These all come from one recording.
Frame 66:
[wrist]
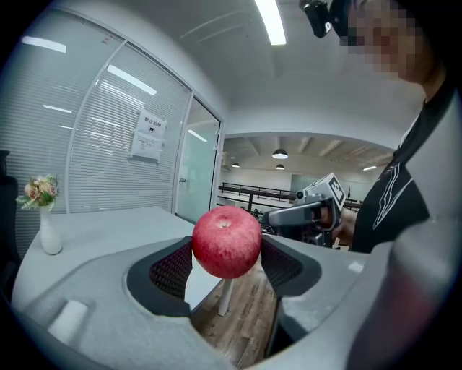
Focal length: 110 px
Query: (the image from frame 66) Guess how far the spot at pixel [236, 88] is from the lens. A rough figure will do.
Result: 2.2 m
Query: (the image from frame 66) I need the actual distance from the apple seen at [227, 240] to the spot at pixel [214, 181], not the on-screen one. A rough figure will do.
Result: 2.1 m
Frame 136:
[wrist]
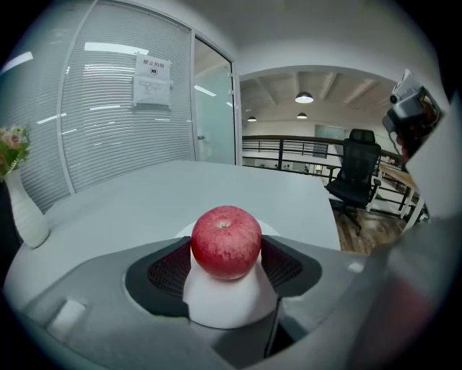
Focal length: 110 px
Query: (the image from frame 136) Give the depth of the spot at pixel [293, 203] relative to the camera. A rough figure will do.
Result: 0.2 m
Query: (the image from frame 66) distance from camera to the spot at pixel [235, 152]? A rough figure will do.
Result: 5.5 m
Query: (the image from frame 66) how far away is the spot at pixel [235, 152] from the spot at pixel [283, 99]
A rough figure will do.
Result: 3.8 m
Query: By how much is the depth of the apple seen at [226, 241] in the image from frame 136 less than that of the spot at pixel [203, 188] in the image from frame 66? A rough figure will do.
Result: 2.0 m
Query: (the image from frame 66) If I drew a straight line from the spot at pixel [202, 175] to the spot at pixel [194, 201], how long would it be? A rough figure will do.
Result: 0.5 m
